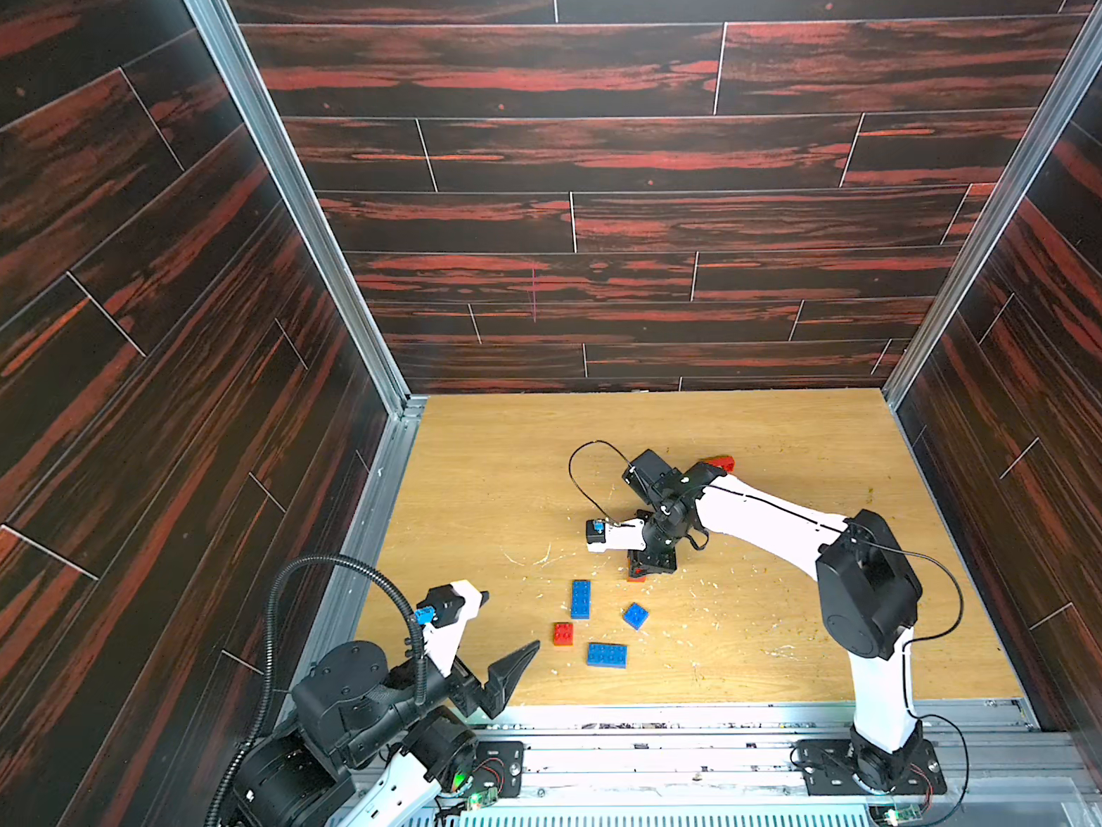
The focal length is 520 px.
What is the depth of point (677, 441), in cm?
115.7
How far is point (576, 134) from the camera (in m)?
0.793
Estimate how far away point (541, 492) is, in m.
1.075
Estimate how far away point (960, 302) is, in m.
1.023
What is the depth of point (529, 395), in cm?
124.7
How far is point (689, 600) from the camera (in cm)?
92.2
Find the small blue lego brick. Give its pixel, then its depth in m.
(636, 614), 0.884 m
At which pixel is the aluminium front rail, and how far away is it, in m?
(591, 766), 0.769 m
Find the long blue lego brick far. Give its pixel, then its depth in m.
(579, 604), 0.895 m
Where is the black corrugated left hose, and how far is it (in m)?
(285, 570), 0.485 m
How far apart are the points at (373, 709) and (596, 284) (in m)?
0.797
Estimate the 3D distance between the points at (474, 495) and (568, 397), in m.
0.335
